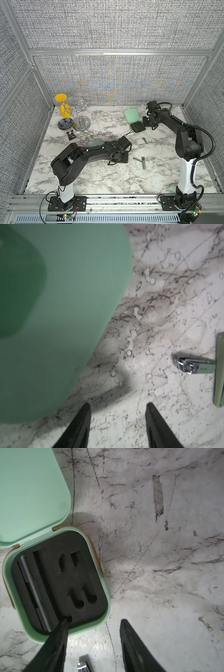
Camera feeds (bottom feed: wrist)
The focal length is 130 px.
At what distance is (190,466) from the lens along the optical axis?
14.8 centimetres

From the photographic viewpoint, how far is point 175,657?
163 mm

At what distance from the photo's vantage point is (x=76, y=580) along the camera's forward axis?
144mm

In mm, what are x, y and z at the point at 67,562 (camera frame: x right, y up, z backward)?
(-53, -3, -142)

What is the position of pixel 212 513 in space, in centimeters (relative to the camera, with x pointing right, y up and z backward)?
(10.8, 4.7, -15.3)

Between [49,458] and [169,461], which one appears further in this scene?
[169,461]

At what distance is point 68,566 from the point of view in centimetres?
14.3

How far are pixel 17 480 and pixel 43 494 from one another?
0.074 feet

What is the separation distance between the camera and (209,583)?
158 millimetres

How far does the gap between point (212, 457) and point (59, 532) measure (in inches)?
7.14

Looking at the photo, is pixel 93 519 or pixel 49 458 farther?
pixel 93 519

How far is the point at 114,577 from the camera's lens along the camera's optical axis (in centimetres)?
15.5

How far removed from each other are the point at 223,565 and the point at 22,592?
0.760 ft

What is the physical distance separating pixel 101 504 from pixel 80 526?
0.035 metres

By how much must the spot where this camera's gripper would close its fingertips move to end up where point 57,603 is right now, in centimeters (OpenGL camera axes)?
(-5.4, 0.0, -5.1)

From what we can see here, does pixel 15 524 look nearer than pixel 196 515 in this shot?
Yes

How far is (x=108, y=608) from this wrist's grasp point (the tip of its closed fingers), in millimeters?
45

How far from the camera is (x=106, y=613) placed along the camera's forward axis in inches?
5.48

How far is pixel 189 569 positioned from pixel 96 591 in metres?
0.108

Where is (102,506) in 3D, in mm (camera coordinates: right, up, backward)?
(-12, 60, -148)

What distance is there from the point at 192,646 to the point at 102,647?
4.12 inches

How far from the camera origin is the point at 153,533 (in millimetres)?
152

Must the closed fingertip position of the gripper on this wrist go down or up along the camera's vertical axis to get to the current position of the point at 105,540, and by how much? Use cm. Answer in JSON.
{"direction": "up", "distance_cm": 7.0}

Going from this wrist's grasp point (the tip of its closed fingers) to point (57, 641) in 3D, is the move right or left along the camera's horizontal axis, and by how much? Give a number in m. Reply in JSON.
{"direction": "left", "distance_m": 0.019}

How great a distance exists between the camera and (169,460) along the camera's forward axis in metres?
0.147
